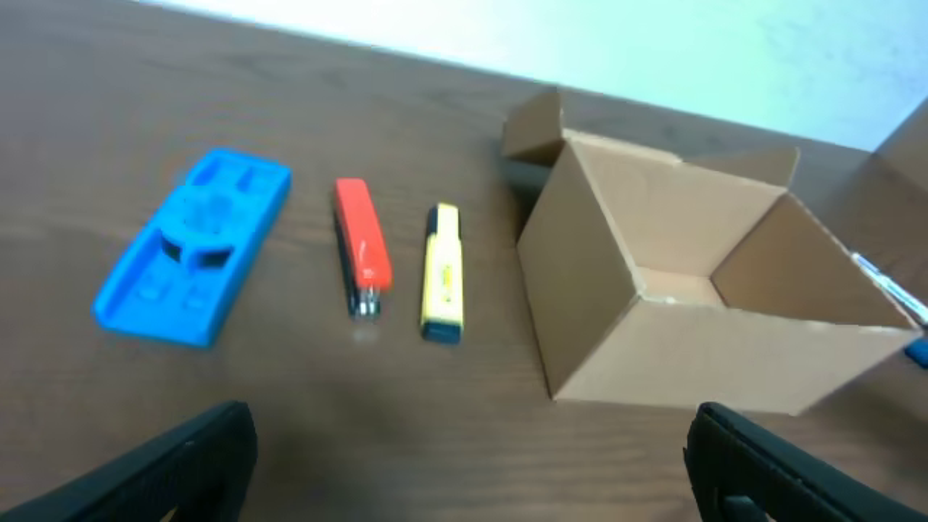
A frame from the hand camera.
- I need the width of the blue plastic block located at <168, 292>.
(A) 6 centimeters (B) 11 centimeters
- A
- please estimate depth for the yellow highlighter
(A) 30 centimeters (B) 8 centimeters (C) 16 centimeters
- A
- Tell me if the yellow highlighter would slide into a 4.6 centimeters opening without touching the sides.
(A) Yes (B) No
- A
